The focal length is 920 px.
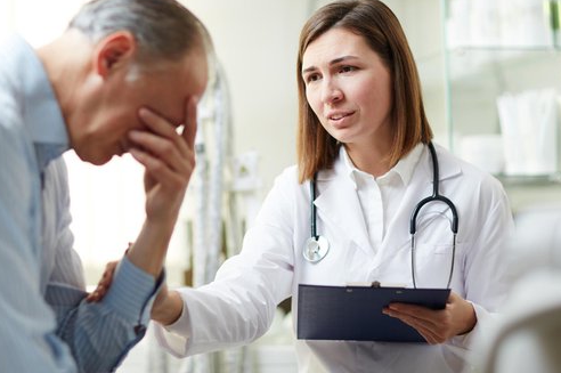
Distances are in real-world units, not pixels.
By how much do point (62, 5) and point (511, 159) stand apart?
1.65 metres

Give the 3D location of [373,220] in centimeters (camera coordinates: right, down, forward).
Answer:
(20, 7, 199)

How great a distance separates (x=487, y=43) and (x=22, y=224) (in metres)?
2.28

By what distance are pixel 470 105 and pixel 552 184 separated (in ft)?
1.27

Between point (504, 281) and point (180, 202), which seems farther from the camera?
point (504, 281)

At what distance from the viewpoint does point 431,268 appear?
6.26 feet

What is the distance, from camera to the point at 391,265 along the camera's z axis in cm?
192

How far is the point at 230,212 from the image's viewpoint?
3171 millimetres

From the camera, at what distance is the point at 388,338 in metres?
1.83

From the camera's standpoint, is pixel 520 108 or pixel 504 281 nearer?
pixel 504 281

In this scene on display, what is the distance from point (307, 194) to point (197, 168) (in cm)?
106

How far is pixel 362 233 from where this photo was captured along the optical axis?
196 cm

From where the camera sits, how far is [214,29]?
3.55 m

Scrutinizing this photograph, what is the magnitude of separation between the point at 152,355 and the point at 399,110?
1.43m

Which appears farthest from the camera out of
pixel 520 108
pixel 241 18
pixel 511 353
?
pixel 241 18

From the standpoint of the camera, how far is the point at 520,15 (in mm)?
3045

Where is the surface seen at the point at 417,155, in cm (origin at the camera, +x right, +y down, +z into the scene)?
(30, -7, 202)

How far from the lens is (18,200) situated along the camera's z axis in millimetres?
1047

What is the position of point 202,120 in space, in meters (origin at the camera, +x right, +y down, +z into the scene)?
(-0.27, -0.23, 3.17)

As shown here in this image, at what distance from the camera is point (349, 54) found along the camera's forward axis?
1968 millimetres

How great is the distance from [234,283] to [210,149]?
141 centimetres

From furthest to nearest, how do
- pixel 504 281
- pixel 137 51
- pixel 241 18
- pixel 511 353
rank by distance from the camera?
pixel 241 18
pixel 504 281
pixel 137 51
pixel 511 353

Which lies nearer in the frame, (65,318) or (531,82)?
(65,318)
